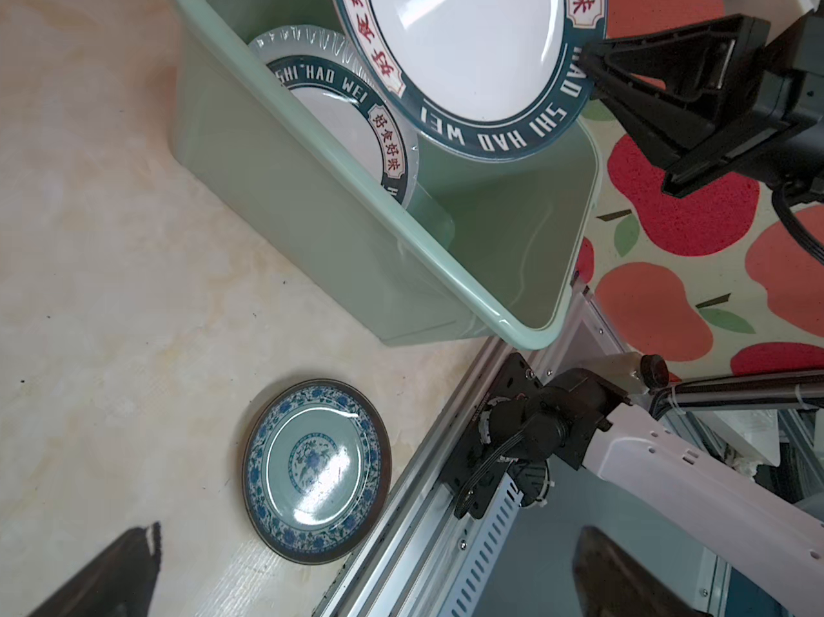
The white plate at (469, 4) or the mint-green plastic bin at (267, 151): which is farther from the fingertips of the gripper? the mint-green plastic bin
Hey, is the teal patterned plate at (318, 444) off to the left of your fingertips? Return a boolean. true
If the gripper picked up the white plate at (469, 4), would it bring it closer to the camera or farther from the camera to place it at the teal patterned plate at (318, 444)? farther
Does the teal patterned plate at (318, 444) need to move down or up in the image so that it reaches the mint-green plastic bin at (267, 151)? up
